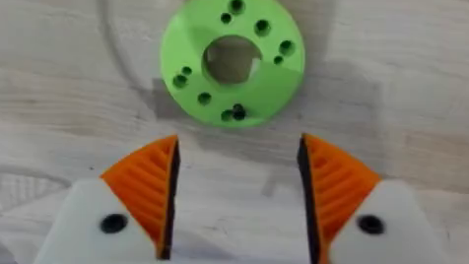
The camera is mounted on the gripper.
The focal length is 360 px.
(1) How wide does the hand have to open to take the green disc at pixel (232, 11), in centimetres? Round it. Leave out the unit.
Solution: 9
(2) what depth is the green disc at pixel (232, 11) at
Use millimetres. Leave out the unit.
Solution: 208
